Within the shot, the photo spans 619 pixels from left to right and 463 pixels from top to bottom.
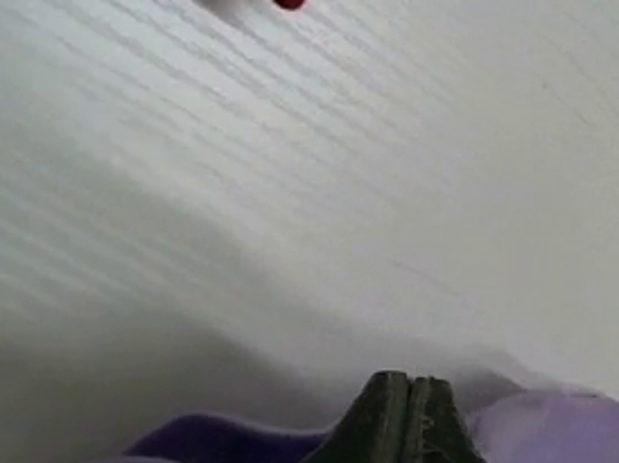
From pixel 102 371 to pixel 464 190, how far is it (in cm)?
9.1

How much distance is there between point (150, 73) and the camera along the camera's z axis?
0.179 meters

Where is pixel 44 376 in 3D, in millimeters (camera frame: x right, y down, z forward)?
(-51, 29, 182)

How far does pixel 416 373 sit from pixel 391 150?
56 mm

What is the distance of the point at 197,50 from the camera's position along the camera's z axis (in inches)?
7.17

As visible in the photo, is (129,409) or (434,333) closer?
(129,409)

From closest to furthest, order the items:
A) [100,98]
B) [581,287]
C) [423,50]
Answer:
[100,98] → [423,50] → [581,287]

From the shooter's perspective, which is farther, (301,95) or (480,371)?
(480,371)

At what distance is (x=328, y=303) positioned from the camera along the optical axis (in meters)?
0.204

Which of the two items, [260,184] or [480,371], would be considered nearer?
[260,184]

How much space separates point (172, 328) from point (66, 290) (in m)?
0.023

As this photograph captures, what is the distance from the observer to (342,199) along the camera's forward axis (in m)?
0.200

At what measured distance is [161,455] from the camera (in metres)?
0.190

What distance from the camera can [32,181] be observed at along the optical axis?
0.175 m

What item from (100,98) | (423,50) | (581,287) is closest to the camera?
(100,98)

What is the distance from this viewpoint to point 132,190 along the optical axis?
182mm

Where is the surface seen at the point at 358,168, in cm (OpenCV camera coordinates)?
(1.1, -1.4, 20.0)

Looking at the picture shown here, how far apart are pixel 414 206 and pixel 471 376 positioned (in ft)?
0.159

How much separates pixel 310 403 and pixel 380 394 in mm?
76

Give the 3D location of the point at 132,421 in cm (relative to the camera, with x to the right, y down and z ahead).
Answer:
(-3.7, 4.0, 19.1)

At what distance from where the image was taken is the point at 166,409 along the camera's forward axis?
0.193 m

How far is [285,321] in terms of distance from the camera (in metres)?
0.200
